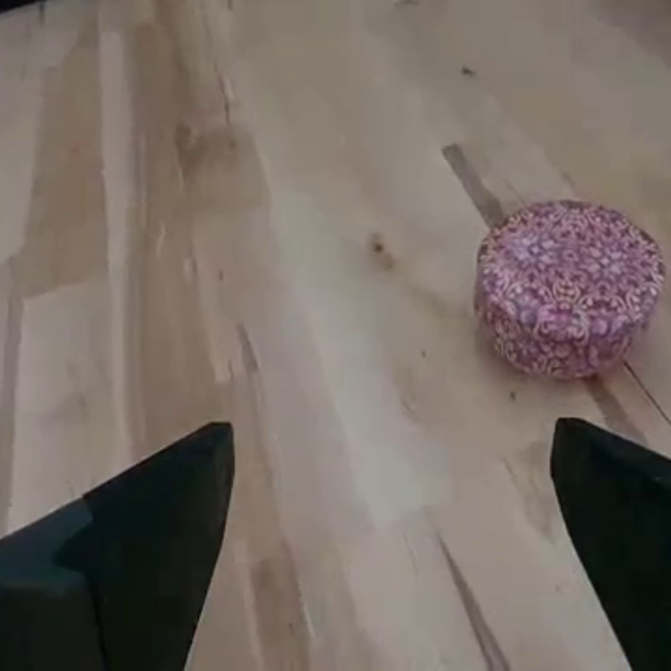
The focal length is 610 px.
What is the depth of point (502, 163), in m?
0.298
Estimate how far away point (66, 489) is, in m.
0.231
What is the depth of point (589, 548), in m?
0.093
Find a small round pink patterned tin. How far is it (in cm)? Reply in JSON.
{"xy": [569, 263], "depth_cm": 20.4}
